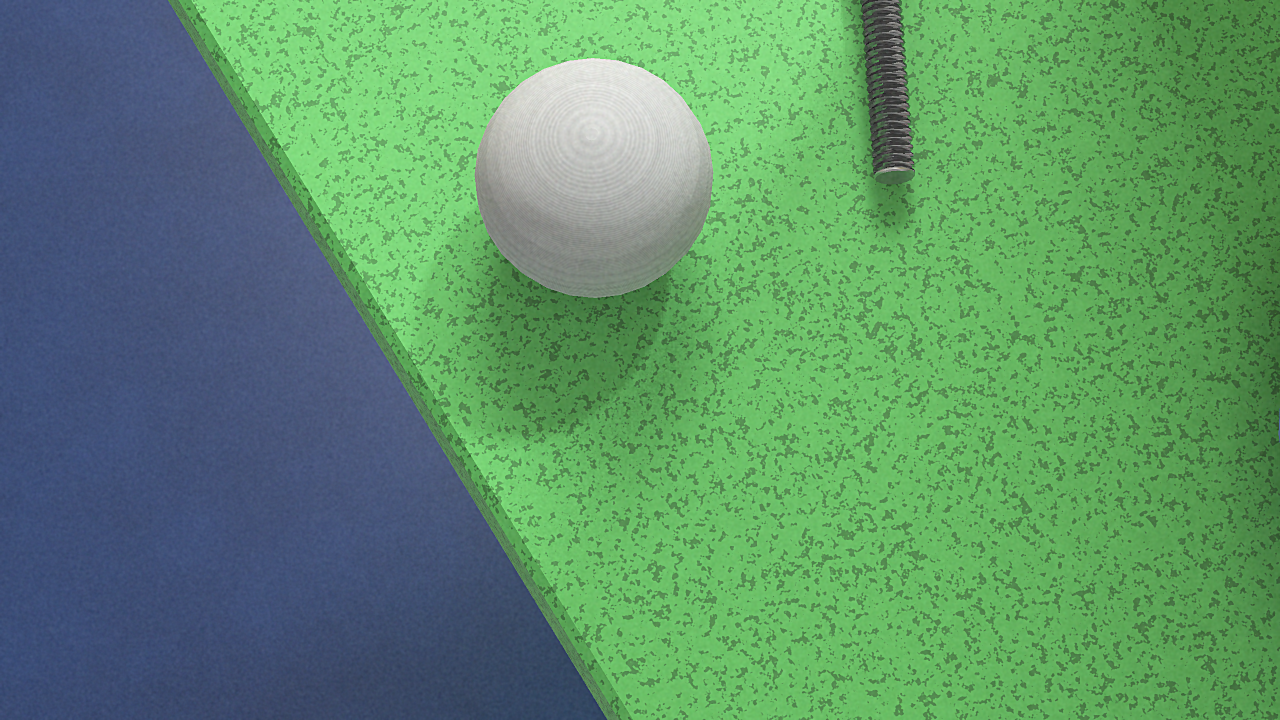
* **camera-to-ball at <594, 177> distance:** 44.4cm
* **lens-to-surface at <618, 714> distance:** 46.1cm
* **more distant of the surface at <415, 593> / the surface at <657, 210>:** the surface at <415, 593>
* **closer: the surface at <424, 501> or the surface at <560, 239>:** the surface at <560, 239>
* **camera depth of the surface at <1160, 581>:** 46.6cm
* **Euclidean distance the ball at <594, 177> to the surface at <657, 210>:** 1.3cm
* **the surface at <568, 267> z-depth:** 45.3cm
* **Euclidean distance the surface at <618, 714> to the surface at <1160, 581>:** 10.0cm
